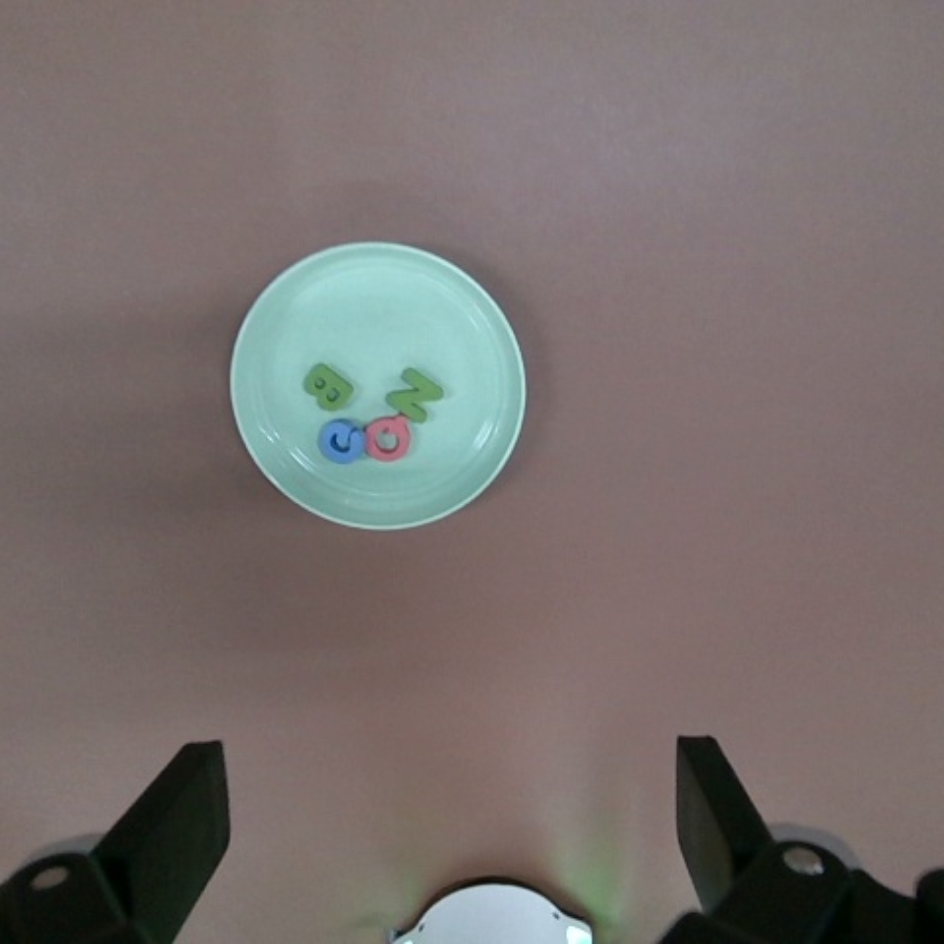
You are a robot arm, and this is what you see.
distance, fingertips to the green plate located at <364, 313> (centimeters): 40
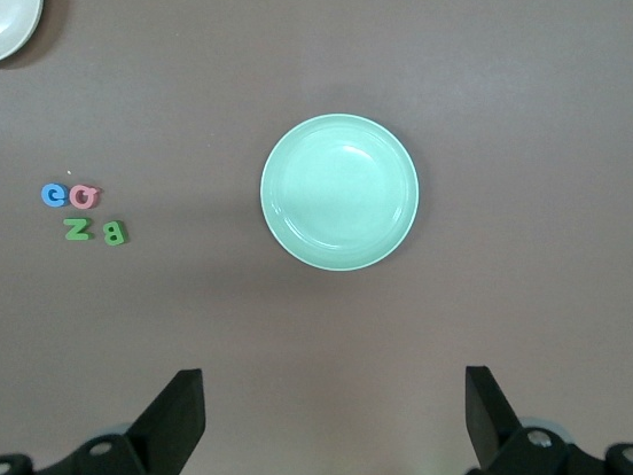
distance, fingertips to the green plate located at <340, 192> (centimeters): 42
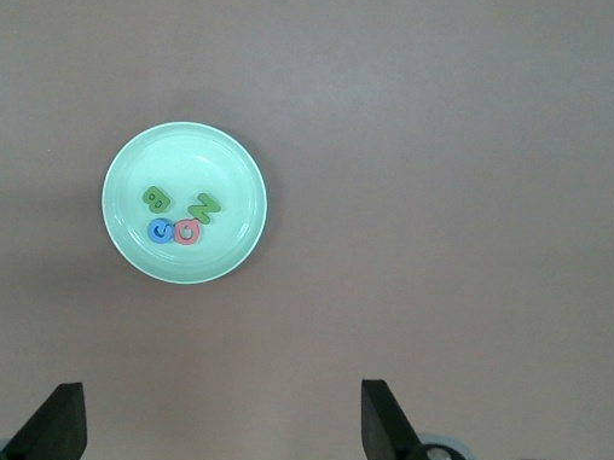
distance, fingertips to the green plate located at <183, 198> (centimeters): 43
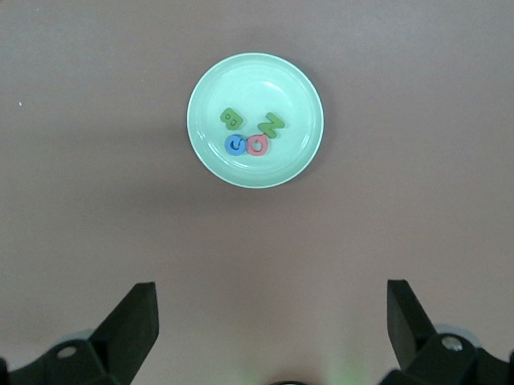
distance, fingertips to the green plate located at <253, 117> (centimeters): 43
